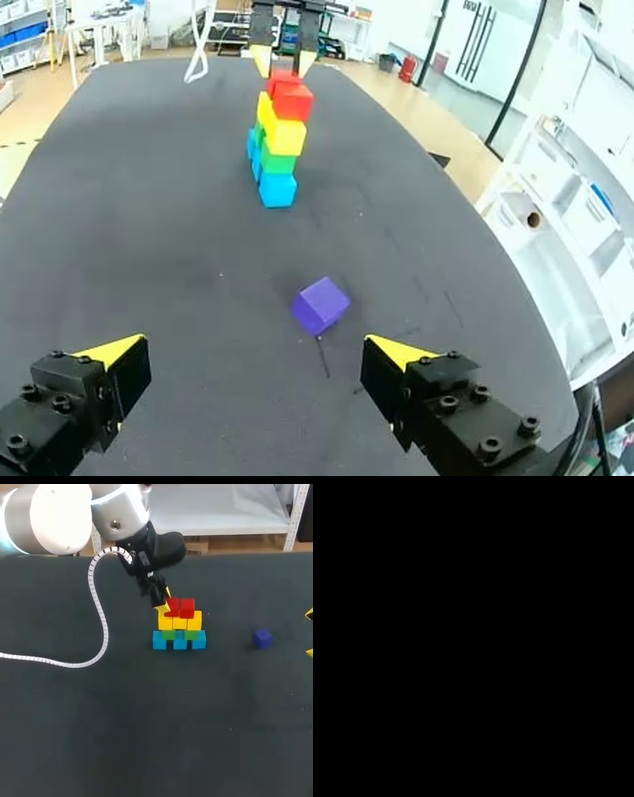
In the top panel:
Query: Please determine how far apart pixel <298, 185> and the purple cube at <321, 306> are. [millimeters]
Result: 178 millimeters.
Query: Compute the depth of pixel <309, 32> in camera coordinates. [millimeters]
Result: 275 millimeters.
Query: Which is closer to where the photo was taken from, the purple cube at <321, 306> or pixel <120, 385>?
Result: Pixel <120, 385>.
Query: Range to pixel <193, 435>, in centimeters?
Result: 15.0 centimeters.
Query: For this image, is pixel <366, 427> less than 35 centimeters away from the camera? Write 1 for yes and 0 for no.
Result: 1
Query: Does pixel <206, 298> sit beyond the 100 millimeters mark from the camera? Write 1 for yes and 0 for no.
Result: 1
